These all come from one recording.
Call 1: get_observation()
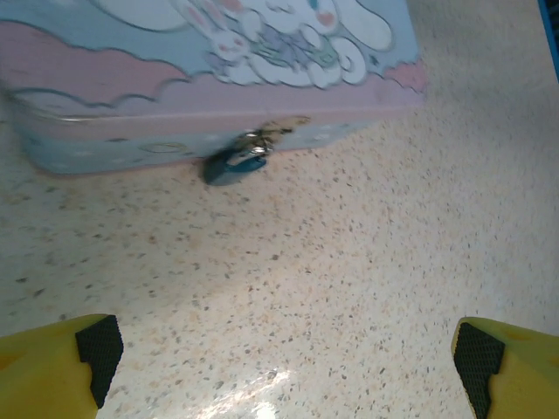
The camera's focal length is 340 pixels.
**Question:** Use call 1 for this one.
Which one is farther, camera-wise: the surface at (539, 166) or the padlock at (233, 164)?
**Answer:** The surface at (539, 166).

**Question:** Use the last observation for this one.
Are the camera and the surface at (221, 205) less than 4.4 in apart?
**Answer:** No.

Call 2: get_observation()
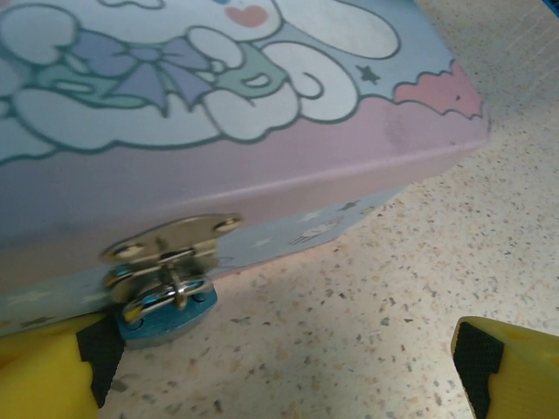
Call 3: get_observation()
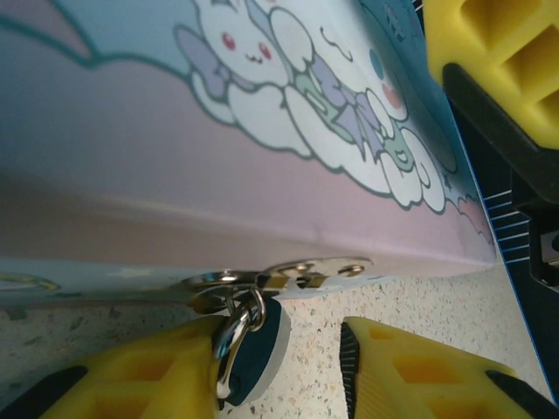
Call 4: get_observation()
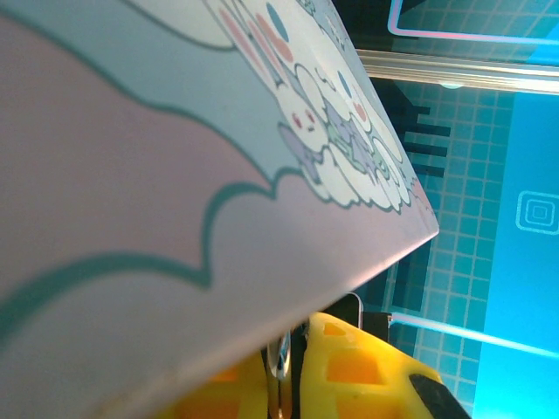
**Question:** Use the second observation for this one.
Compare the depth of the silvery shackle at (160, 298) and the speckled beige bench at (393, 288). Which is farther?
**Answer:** The speckled beige bench.

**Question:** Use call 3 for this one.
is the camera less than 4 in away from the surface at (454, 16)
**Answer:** Yes.

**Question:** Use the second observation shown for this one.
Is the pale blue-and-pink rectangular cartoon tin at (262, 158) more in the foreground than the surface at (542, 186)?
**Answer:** Yes.

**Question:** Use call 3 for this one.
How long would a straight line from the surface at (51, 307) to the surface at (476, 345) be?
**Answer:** About 12.6 in.

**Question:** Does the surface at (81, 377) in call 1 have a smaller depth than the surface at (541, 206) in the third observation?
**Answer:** Yes.

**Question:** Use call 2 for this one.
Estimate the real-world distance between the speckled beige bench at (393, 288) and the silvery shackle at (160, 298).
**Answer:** About 3.9 in.

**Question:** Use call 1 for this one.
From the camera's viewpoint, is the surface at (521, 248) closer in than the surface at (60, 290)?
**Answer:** No.

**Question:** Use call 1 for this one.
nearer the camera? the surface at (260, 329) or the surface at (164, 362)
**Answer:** The surface at (164, 362).

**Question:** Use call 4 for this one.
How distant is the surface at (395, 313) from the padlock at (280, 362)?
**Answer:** About 25.2 in.

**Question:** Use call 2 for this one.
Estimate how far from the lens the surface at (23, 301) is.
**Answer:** About 2.4 in.

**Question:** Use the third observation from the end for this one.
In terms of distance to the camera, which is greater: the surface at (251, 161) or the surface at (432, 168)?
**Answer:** The surface at (432, 168).

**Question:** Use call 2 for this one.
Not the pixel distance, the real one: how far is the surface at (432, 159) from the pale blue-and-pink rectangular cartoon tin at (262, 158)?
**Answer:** About 1.6 in.

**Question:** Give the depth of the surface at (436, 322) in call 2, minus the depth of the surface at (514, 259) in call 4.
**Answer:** -18.8 in.

